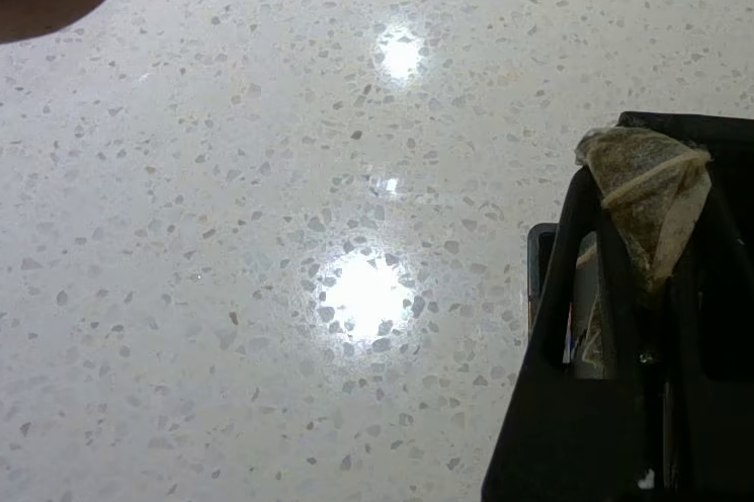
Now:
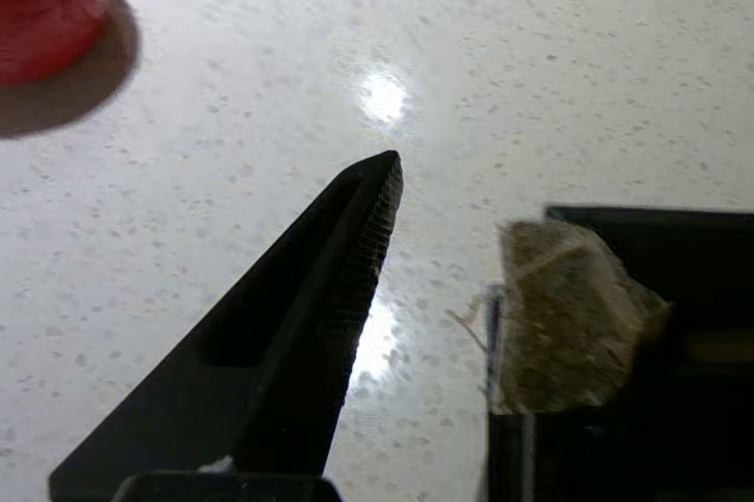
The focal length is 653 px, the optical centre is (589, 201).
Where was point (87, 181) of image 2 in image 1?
[70, 96]
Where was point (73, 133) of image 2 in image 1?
[54, 41]
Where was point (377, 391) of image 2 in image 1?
[399, 342]
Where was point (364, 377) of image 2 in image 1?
[385, 325]
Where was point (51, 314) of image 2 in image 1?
[27, 244]
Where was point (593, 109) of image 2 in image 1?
[646, 34]
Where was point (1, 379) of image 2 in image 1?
out of view
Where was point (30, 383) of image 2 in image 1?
[3, 322]
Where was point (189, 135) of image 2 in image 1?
[187, 48]
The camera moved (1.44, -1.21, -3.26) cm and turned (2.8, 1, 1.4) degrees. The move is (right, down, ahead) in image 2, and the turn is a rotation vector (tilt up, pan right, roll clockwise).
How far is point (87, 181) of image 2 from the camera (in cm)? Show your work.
Match in image 1: (70, 96)
Lens distortion: small
Corrected for the turn = (70, 96) rotated by (-2.8, -1, -1.4) degrees = (52, 140)
Parallax in y = 140 - 181 = -41 px
Pixels from centre = 140 - 201 = -61 px
Depth = (focal length * move down - pixels from centre * move ahead) / parallax = (653 * (-1.21) - (-61) * (-3.26)) / (-41) = (-790.13 - 198.86) / (-41) = -988.99 / (-41) = 24.1 cm
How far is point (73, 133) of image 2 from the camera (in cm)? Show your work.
Match in image 1: (54, 41)
Lens distortion: small
Corrected for the turn = (54, 41) rotated by (-2.8, -1, -1.4) degrees = (37, 86)
Parallax in y = 86 - 133 = -47 px
Pixels from centre = 86 - 201 = -115 px
Depth = (focal length * move down - pixels from centre * move ahead) / parallax = (653 * (-1.21) - (-115) * (-3.26)) / (-47) = (-790.13 - 374.9) / (-47) = -1165.03 / (-47) = 24.8 cm
